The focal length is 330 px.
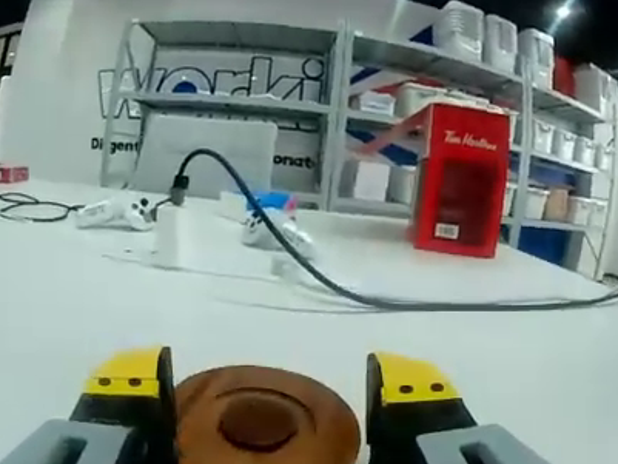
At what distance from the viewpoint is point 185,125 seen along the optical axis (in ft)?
3.143

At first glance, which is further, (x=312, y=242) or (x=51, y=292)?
(x=312, y=242)

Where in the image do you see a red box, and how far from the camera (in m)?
(456, 193), 0.536 m

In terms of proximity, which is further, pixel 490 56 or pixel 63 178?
pixel 63 178

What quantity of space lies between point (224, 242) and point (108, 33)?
290.2cm

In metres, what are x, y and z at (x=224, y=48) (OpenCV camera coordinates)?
(-0.651, -1.436, 2.231)

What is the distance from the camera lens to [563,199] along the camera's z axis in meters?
2.158

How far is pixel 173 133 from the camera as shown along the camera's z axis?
95.0cm

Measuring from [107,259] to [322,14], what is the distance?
2.687 metres

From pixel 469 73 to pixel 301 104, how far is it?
136.3 cm

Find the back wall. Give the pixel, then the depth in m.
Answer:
(80,50), 2.096 m

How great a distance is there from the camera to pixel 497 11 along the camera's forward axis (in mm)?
2259

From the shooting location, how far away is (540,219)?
2131 mm

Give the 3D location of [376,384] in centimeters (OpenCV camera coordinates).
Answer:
(2.1, 4.6, 9.0)

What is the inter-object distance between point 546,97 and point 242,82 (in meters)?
2.583

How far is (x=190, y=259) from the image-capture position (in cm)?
35.3

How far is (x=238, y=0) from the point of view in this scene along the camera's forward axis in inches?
85.74

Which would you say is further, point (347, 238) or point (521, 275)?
point (347, 238)

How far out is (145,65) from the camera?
7.112 feet
